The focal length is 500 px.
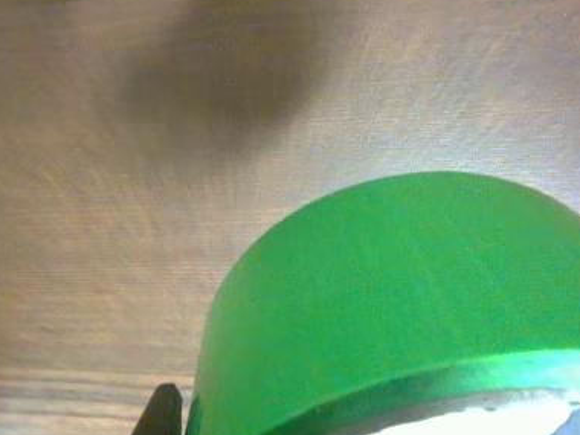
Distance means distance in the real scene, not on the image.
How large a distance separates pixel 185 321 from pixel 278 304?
0.145 metres

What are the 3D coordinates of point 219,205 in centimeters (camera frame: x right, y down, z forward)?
(-2.8, -0.5, 19.4)

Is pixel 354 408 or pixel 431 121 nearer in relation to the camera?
pixel 354 408

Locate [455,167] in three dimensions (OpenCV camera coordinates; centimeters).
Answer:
(6.0, -1.9, 19.6)

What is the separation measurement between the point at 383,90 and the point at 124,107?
9.4cm

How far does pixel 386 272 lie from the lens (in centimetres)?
7.2

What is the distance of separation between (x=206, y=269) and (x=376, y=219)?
5.08 inches

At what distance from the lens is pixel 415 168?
195 mm

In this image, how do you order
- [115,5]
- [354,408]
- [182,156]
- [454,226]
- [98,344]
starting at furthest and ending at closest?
[98,344]
[182,156]
[115,5]
[454,226]
[354,408]

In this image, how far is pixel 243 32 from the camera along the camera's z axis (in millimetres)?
173

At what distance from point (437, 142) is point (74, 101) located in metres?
0.135

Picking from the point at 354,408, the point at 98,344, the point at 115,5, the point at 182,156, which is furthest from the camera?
the point at 98,344

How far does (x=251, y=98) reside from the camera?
18.1 cm

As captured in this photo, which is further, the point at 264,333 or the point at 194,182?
the point at 194,182

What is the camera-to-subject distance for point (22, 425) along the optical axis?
0.225 m

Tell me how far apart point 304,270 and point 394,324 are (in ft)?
0.067

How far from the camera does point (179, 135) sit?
0.183 m

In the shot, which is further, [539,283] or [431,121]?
[431,121]

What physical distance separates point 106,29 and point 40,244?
9.1cm

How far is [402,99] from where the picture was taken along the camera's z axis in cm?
18.6

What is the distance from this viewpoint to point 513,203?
0.288 ft

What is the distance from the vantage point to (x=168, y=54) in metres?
0.173

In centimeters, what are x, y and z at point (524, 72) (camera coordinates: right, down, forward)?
(7.9, -5.0, 18.6)
